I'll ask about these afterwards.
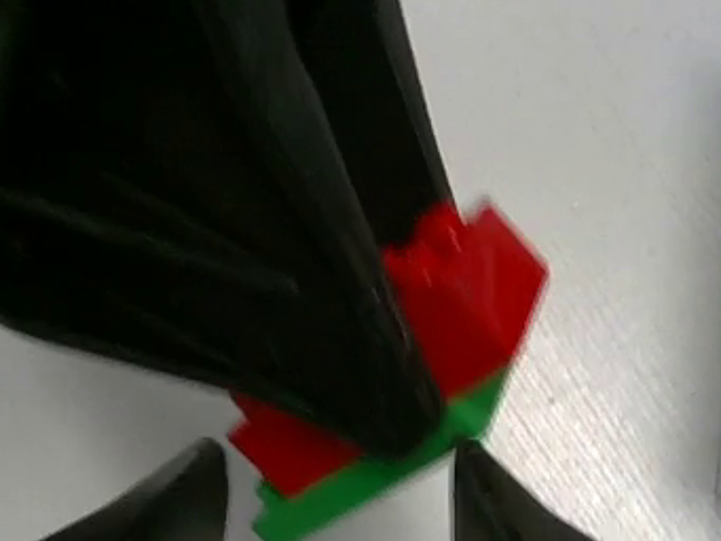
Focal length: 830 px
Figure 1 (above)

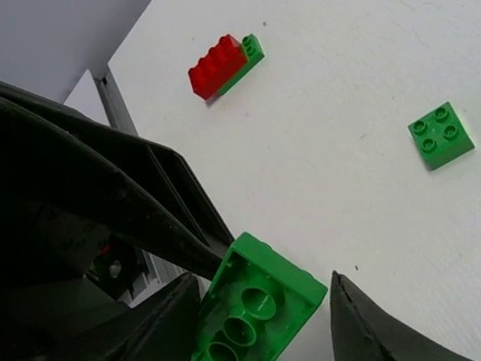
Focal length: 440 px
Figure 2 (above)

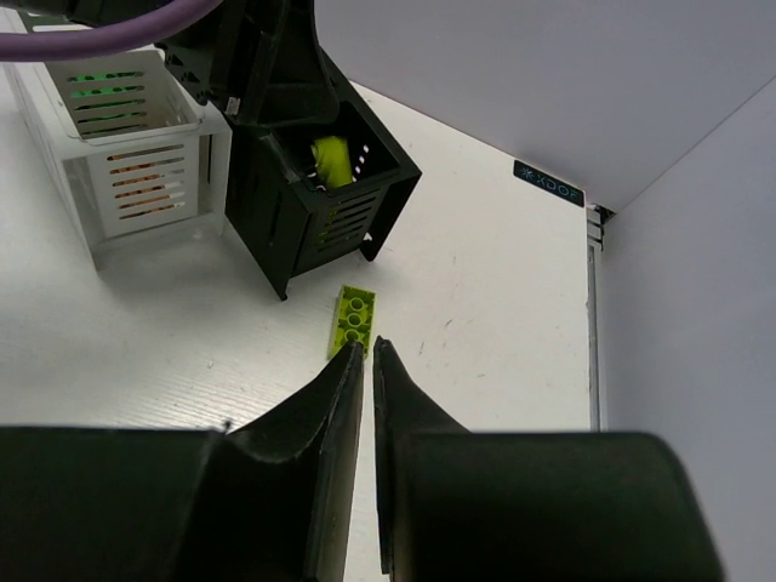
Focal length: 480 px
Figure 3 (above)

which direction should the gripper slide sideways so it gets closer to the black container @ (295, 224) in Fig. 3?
Left.
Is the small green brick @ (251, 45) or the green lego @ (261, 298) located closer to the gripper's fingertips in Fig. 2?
The green lego.
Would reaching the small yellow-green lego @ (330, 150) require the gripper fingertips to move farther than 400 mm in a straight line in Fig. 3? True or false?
False.
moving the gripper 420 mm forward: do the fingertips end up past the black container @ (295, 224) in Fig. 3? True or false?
True.
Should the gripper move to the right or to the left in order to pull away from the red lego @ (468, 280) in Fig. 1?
Left.
